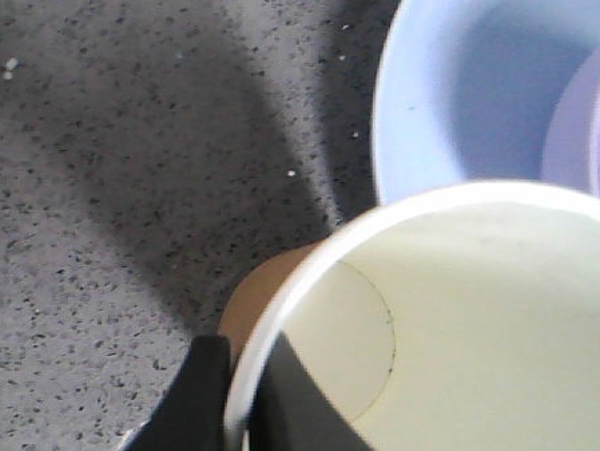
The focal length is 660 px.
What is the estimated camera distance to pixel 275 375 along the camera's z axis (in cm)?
9.9

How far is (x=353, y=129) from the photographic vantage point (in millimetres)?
245

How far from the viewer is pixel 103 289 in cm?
21.7

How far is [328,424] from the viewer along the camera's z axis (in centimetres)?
8.7

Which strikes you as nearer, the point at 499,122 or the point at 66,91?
the point at 66,91

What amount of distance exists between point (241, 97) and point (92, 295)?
8.7 centimetres

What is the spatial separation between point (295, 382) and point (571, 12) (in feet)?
0.719

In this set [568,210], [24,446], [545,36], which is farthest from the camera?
[545,36]

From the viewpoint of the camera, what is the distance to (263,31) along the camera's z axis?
0.787 ft

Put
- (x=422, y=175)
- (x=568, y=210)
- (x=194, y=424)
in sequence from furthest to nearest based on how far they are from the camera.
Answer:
(x=422, y=175) → (x=568, y=210) → (x=194, y=424)

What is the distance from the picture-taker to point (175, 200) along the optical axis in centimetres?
22.6

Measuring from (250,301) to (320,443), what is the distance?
0.125 meters

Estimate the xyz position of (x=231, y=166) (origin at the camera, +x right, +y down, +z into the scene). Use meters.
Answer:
(-0.024, -0.021, 0.232)

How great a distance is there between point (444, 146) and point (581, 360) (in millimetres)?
109

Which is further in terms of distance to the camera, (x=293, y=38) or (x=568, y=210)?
(x=293, y=38)

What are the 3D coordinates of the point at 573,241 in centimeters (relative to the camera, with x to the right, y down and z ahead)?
(4.6, 0.3, 11.6)

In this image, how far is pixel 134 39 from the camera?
0.228 metres

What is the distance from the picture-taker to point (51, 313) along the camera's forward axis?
212 mm

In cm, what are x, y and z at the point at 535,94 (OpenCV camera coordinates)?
(8.7, -4.9, 25.6)

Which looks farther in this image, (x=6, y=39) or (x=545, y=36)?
(x=545, y=36)

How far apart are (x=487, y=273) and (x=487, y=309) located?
0.013 meters

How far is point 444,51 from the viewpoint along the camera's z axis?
23.6 centimetres

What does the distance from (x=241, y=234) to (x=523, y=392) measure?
0.110 meters
